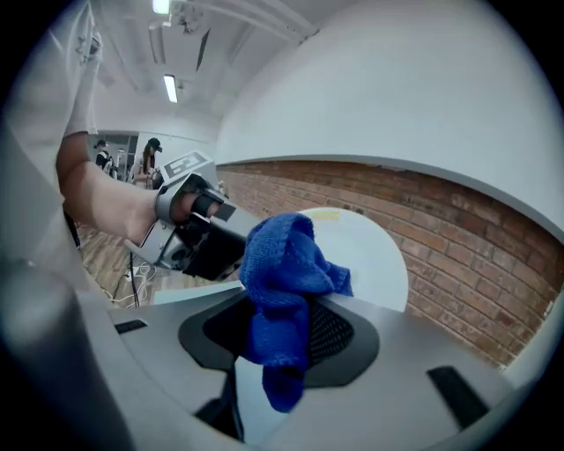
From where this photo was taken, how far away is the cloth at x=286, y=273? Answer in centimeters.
The camera is separated from the cloth at x=286, y=273 by 8 centimeters.
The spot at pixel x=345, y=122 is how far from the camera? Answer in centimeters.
The distance between the camera and the spot at pixel x=345, y=122 comes out to 49 centimeters.
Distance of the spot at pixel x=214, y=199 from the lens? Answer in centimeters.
Along the camera's viewing axis, the spot at pixel x=214, y=199 is 14 centimeters out.
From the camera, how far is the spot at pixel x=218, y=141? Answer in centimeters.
From the lens, the spot at pixel x=218, y=141 is about 342 centimeters away.
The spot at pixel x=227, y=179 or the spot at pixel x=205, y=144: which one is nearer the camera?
Of the spot at pixel x=227, y=179 and the spot at pixel x=205, y=144, the shallower in depth is the spot at pixel x=227, y=179.
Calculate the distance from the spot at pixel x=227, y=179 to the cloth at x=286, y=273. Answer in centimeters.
The segment joining the spot at pixel x=227, y=179 and the cloth at x=286, y=273 has a length of 284 centimeters.
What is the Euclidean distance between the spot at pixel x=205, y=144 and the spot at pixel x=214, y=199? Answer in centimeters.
Measured point to point, the spot at pixel x=205, y=144 and the spot at pixel x=214, y=199 are 493 centimeters apart.
